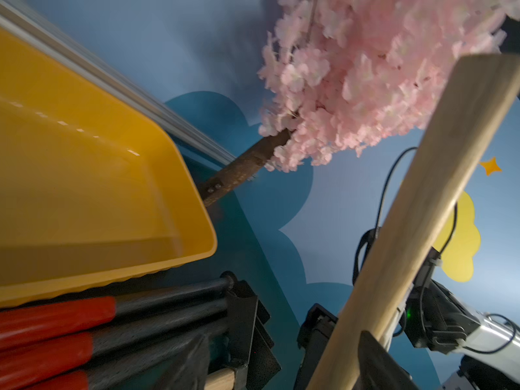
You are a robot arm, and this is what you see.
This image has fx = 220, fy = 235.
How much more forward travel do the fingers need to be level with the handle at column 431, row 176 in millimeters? Around 28 millimetres forward.
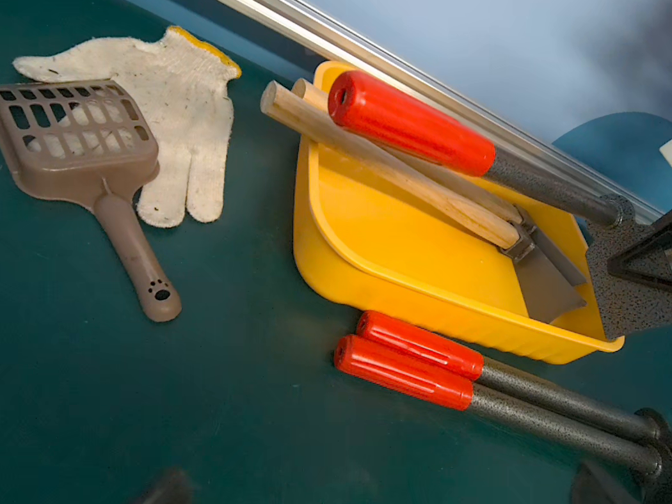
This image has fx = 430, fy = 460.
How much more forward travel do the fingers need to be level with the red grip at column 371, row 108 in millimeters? Around 204 millimetres forward.
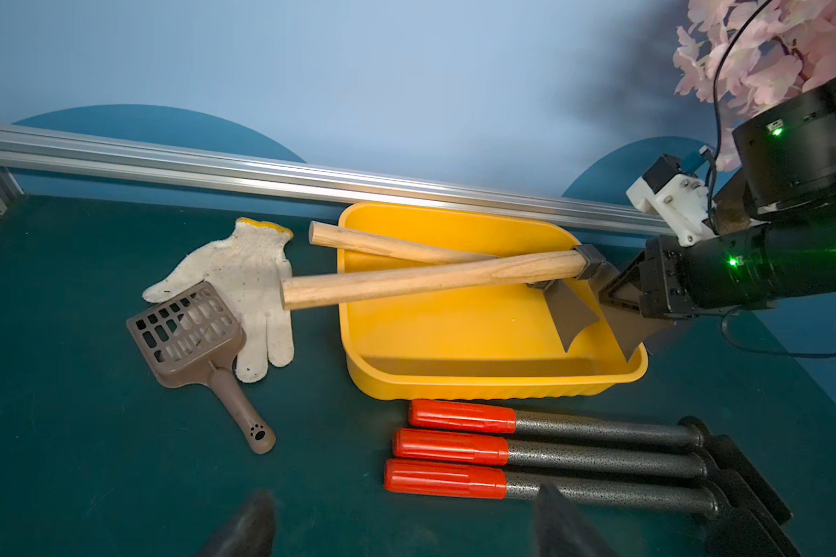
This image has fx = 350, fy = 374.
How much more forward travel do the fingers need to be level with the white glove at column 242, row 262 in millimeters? Around 328 millimetres forward.
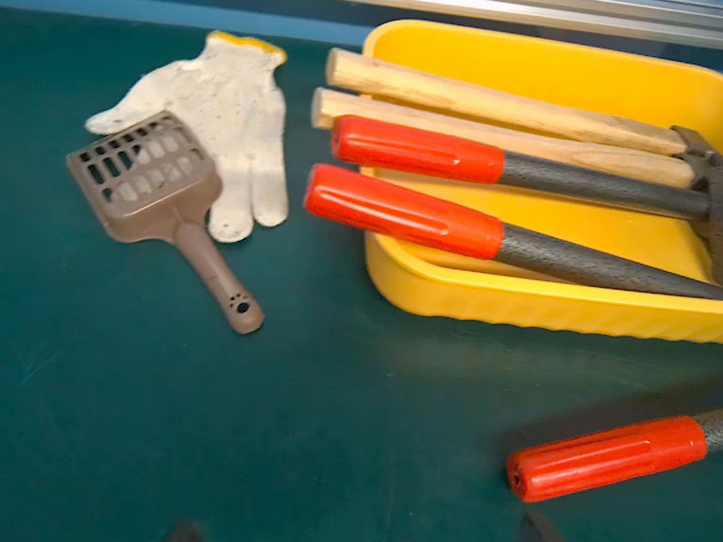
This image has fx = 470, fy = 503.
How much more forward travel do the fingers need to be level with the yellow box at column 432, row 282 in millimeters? Around 168 millimetres forward.
